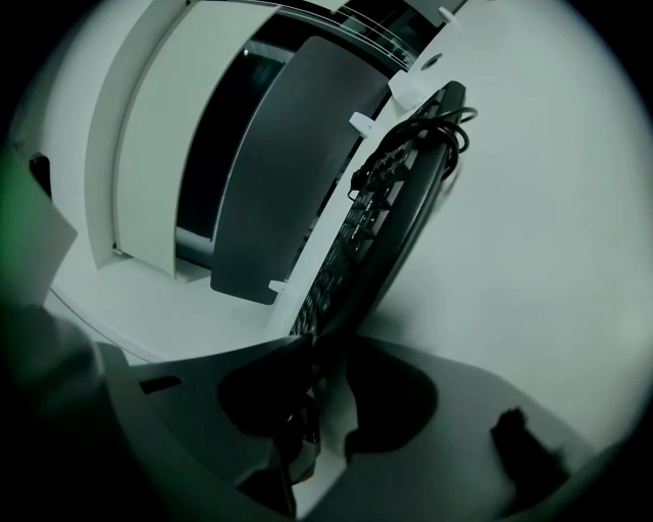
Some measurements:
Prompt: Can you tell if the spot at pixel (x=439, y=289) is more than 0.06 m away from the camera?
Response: Yep.

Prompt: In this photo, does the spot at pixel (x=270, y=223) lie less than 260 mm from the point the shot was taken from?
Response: Nope.

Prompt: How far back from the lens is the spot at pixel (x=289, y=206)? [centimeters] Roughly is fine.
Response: 38 cm.

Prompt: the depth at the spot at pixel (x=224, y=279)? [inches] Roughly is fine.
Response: 18 in.

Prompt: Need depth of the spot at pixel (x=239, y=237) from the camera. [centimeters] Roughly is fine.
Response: 39 cm.

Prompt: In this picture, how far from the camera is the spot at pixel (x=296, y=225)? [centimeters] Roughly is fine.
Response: 42 cm.

